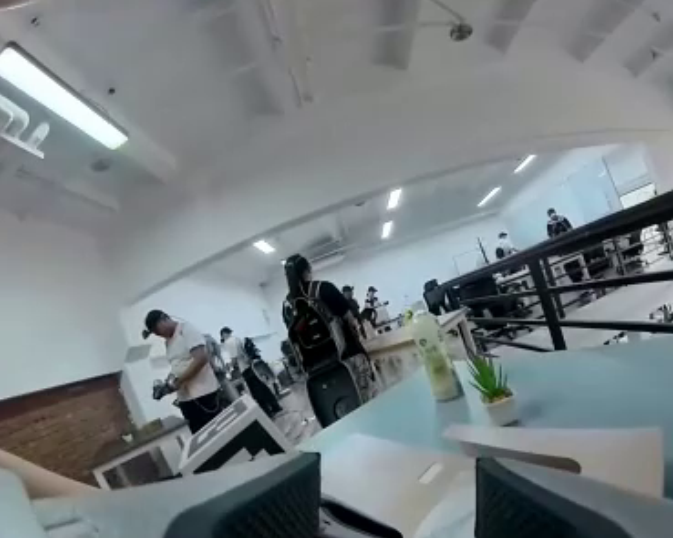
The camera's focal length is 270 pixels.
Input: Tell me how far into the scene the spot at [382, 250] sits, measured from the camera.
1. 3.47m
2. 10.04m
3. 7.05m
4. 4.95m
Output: 4
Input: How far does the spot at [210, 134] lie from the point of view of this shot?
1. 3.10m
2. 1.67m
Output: 1
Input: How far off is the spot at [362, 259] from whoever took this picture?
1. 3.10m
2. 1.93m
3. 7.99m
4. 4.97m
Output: 4
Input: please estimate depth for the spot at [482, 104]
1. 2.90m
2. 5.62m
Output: 1
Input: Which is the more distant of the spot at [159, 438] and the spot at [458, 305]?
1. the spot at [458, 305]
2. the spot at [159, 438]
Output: 1
